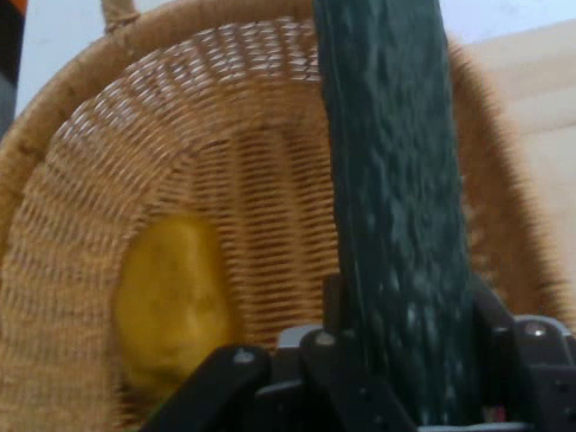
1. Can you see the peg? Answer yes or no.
no
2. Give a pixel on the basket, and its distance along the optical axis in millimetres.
(50, 268), 351 mm
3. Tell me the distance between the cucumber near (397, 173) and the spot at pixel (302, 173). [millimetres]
245 mm
